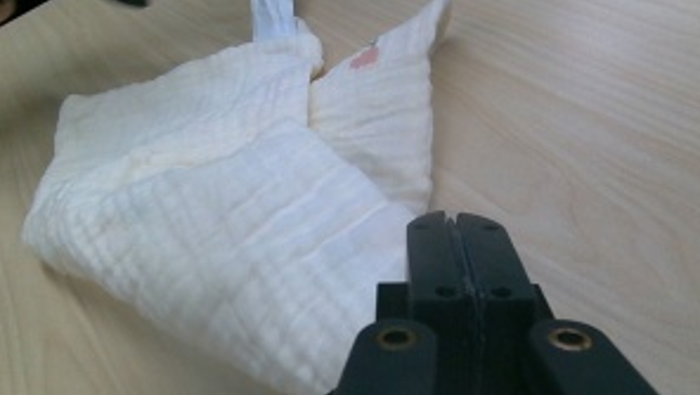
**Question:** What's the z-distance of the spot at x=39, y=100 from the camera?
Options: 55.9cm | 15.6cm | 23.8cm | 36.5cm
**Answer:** 36.5cm

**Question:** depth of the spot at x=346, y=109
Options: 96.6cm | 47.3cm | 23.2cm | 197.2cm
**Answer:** 23.2cm

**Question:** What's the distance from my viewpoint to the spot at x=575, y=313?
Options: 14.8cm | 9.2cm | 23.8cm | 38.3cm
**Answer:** 14.8cm

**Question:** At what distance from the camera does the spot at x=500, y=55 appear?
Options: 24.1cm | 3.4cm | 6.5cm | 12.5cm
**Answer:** 24.1cm

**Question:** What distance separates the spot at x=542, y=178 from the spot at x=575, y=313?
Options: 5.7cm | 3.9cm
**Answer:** 5.7cm

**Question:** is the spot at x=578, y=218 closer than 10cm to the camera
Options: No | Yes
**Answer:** No

